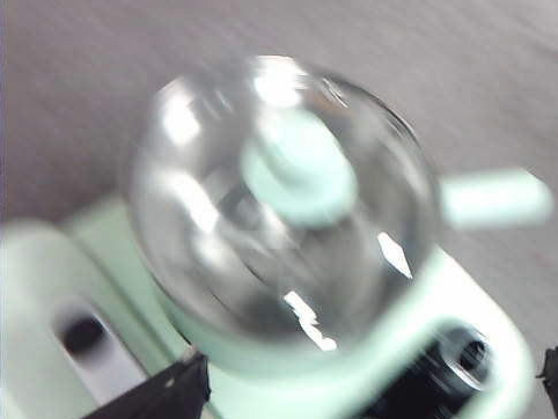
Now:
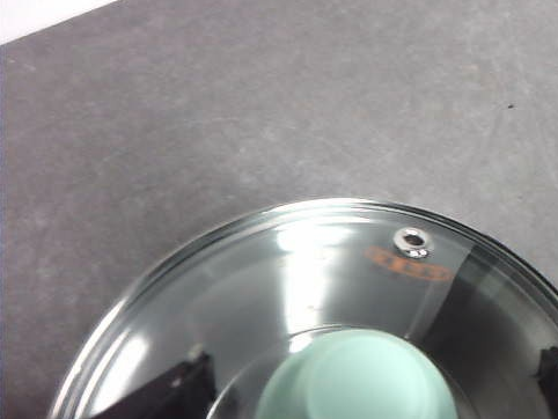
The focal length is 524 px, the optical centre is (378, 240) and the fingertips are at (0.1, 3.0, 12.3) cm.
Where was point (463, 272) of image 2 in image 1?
[363, 117]
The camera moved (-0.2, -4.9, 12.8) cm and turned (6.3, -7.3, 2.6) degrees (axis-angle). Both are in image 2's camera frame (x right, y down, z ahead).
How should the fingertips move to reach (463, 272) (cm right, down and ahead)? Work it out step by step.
Same point in image 1: (363, 117)
Lens distortion: small
Without the rotation = (363, 117) rotated by (-6.3, 7.3, -2.6) degrees = (425, 175)
Parallax in y = 175 - 272 = -97 px
Pixels from centre = 175 - 240 = -65 px
Depth = (focal length * move down - pixels from centre * move ahead) / parallax = (524 * (-4.9) - (-65) * 12.8) / (-97) = (-2567.6 - (-832)) / (-97) = -1735.6 / (-97) = 17.9 cm
Right of the camera = (x - centre x) * depth / focal length = (463 - 378) * 17.9 / 524 = 2.9 cm
Down from the camera = (y - centre y) * depth / focal length = (272 - 240) * 17.9 / 524 = 1.1 cm
From the fingertips = (right, down, depth) - fingertips = (2.9, 1.1, 17.9) - (0.1, 3.0, 12.3) = (2.8, -1.9, 5.6) cm
Between the fingers? no
